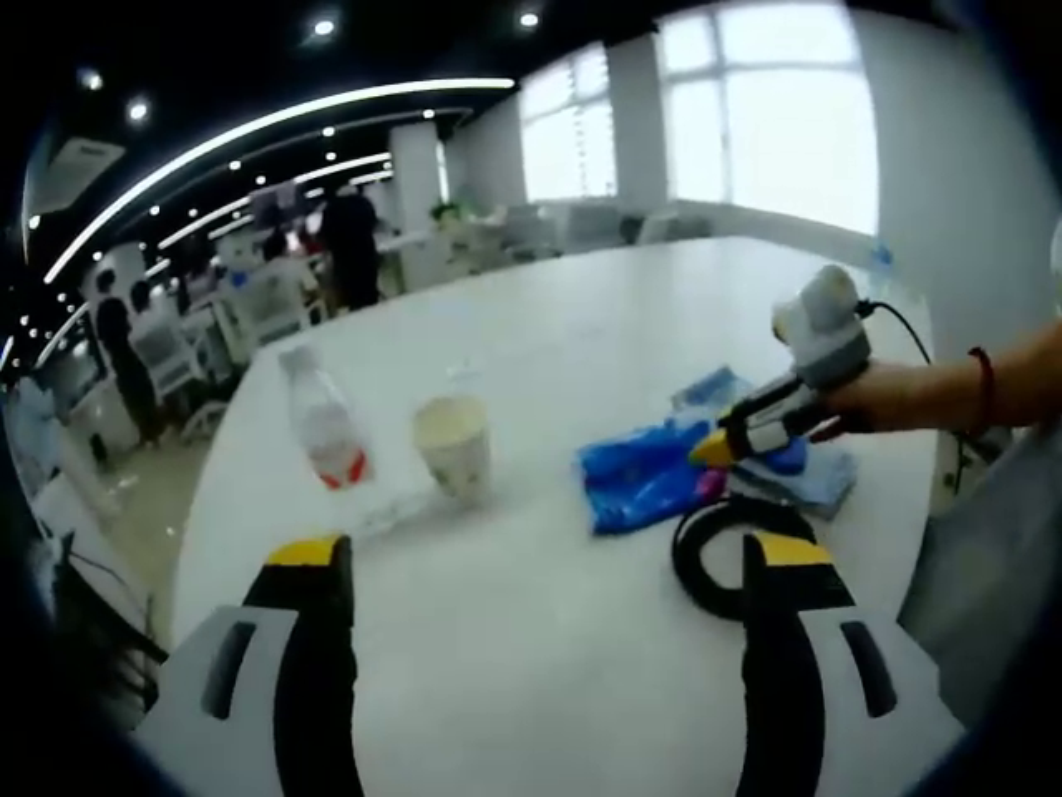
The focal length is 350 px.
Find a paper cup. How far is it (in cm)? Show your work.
Position in the image: (452, 422)
Opposite edges: (451, 397), (451, 497)
Span in the image = 497 - 397 = 100 px
Physical span: about 8.5 cm
Distance from the camera = focal length * physical span / span in the image = 350 * 8.5 / 100 = 29.8 cm
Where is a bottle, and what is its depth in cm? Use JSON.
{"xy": [319, 407], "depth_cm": 20.6}
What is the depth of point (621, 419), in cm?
38.1
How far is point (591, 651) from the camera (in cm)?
17.5
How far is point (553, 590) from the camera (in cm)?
21.8
